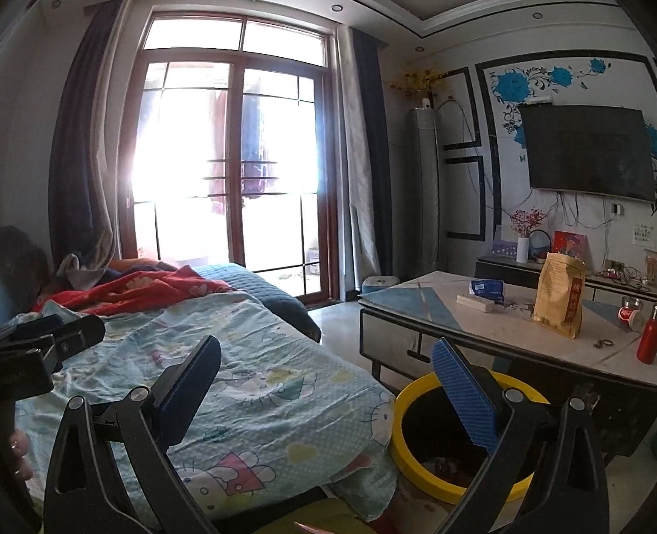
Q: Find which of the spot at (x=233, y=423) and the spot at (x=286, y=61) lies farther from the camera. Reply in plain English.
A: I think the spot at (x=286, y=61).
Q: What depth would a depth sensor at the camera report for the spot at (x=381, y=249)? Roughly is fine. Reply in plain English.
A: Maybe 2.2 m.
Q: If I'm looking through this camera, how far away is the spot at (x=327, y=143)? Roughly is fine. Reply in plain English.
A: Around 2.1 m.
Q: What distance separates the spot at (x=321, y=90) from the camera? Roughly is fine. Reply in plain English.
A: Around 2.1 m.
Q: Guess how far the spot at (x=429, y=243) is from the lens. Roughly is fine. Reply in plain English.
A: About 2.3 m from the camera.
Q: Please report the distance between the lens and the spot at (x=459, y=146). Roughly is fine. Reply in plain English.
A: Approximately 2.2 m.
Q: distance the spot at (x=381, y=249) and the spot at (x=233, y=423)
Roughly is fine. Reply in plain English.
A: 2.1 m
